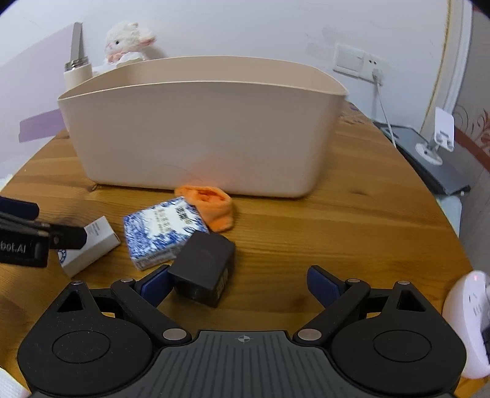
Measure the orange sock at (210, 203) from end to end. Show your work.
Physical span ≈ 5.4 cm
Edges: (192, 185), (233, 226)
Span in the image = sqrt((233 - 192)^2 + (226 - 185)^2) = 58 px
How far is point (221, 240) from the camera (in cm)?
14.1
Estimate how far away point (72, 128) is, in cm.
17.0
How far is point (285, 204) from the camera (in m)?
0.229
